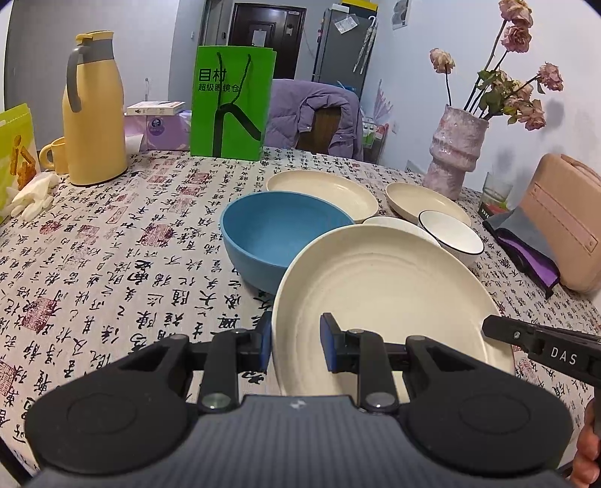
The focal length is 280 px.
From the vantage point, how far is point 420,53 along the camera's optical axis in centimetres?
142.9

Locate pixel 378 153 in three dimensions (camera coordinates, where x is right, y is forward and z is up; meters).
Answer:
(0.648, 2.141, 0.785)

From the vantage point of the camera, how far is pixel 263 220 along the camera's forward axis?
0.354m

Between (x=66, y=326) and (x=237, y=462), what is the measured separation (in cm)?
29.3

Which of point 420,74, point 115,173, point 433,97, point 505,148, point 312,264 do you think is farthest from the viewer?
point 420,74

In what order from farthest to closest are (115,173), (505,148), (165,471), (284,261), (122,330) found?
(505,148) → (115,173) → (284,261) → (122,330) → (165,471)

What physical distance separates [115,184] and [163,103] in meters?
0.280

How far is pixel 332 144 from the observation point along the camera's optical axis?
49.00 inches

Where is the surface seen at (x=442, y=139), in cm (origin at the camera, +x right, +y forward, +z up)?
(36.4, 60.9, 28.1)

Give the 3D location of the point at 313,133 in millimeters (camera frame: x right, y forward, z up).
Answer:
(68, 1246, 550)

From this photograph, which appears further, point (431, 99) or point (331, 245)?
point (431, 99)

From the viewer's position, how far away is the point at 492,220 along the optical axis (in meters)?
0.540

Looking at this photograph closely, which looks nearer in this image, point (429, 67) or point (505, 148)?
point (505, 148)

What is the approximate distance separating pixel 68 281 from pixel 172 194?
0.825 ft

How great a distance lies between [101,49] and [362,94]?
9.736 ft

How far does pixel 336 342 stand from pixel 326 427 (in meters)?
0.058

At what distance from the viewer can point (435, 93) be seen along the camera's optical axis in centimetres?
132.4

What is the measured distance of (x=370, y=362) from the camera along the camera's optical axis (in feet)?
0.267

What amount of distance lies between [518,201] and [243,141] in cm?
87.8

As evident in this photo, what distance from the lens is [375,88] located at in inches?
91.73

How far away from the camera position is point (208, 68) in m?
0.513

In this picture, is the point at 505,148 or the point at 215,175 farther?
the point at 505,148

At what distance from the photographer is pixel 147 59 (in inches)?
79.41
